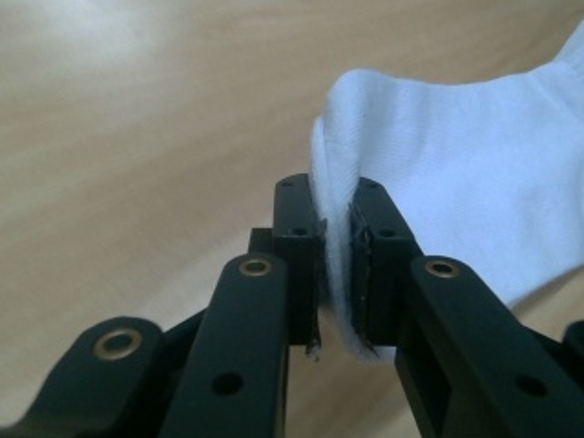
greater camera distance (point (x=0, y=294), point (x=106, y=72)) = point (x=106, y=72)
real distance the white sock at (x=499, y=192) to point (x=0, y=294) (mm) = 182
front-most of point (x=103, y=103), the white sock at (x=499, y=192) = white sock at (x=499, y=192)
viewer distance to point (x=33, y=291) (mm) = 136
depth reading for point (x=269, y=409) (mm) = 47
